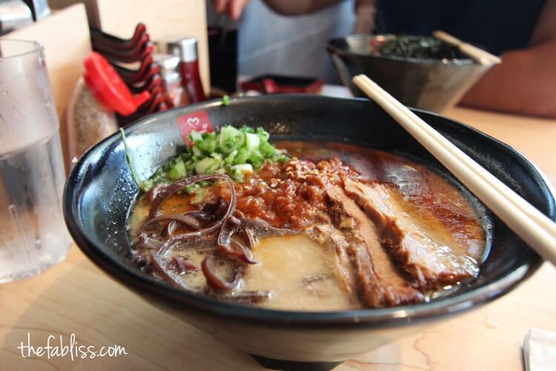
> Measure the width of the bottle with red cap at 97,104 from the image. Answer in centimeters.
4.5 cm
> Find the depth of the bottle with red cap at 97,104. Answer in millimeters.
362 mm
